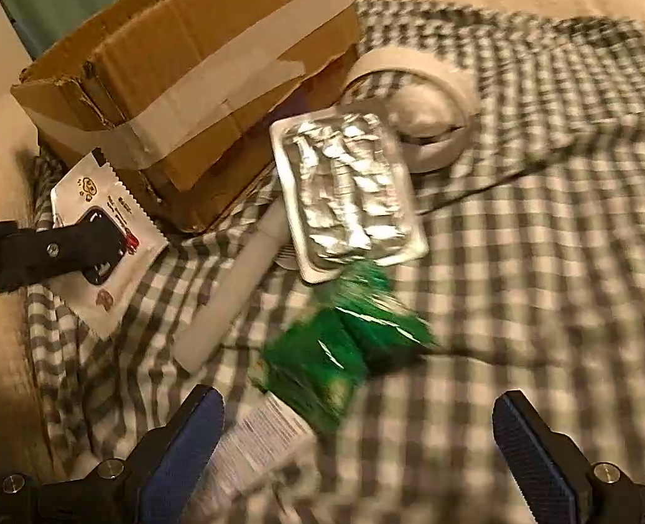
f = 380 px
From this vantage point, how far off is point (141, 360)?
I'd estimate 19.0cm.
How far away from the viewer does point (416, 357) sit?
Its depth is about 16.4cm.
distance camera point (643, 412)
It's about 10.0cm away.
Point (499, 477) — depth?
Depth: 11.7cm.
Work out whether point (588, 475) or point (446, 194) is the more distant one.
Looks like point (446, 194).
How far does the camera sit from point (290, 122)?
Looks like 21.2cm.
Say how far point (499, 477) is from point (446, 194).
Close to 15.7cm.
